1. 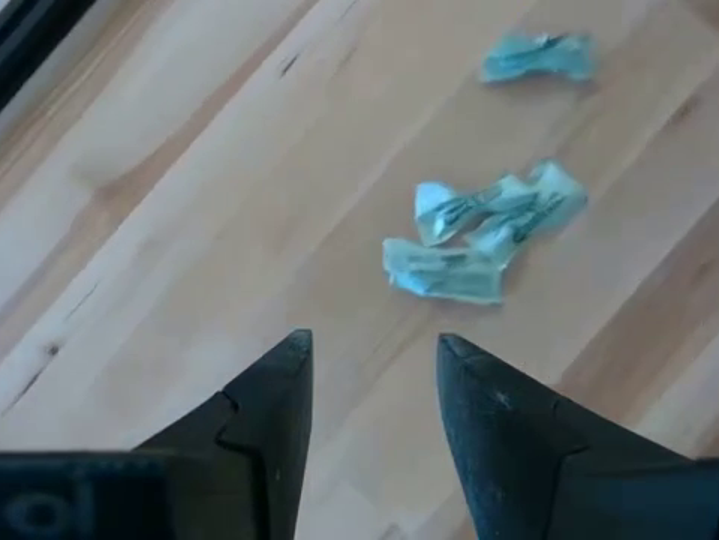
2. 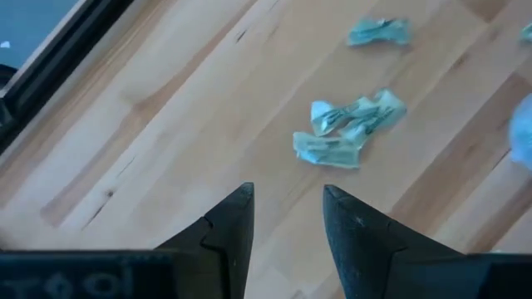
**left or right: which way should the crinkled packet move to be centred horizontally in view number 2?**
left

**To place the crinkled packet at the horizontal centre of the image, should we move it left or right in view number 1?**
left

